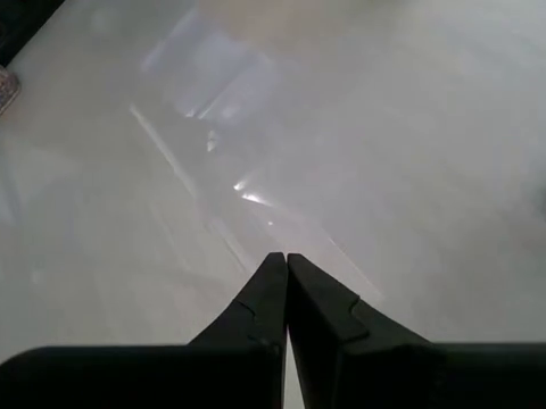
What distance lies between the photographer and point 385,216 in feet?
0.739

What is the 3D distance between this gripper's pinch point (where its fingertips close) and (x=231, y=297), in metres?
0.146

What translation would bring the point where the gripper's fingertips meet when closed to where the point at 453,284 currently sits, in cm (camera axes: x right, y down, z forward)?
(9.2, 2.4, 9.2)

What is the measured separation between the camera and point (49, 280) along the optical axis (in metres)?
0.316

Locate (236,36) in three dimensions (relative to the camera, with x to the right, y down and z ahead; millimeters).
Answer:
(-32, -146, 318)

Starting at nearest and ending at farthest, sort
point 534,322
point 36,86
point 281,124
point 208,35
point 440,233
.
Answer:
point 534,322, point 440,233, point 281,124, point 208,35, point 36,86

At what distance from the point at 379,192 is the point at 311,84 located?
0.099 m

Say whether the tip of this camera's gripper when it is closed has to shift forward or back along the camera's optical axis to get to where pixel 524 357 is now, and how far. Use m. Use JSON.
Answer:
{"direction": "back", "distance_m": 0.073}

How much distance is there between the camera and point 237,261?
25.2cm

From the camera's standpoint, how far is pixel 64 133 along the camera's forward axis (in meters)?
0.373

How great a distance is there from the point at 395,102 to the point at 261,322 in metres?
0.216

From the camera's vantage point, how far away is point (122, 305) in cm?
27.7

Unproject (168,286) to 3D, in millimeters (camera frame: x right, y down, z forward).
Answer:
(-77, 60, 266)

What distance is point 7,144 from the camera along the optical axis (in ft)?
1.341

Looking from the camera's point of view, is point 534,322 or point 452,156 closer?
point 534,322

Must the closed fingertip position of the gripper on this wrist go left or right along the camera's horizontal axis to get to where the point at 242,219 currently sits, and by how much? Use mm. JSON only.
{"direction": "left", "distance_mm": 26}

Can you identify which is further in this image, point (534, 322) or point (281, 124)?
point (281, 124)

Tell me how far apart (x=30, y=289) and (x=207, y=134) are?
21.7cm

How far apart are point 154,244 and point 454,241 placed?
0.679ft

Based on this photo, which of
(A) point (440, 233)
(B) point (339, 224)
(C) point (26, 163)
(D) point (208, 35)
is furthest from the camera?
(C) point (26, 163)

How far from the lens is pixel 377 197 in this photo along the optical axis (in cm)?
23.1

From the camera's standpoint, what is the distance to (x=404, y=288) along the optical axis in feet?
0.687

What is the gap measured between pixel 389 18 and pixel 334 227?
15.6 cm

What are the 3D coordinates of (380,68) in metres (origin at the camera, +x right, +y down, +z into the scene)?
(0.073, -0.093, 0.256)

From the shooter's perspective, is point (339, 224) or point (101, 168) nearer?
point (339, 224)

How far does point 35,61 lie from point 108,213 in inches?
10.83

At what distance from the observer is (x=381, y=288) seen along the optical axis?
214 mm
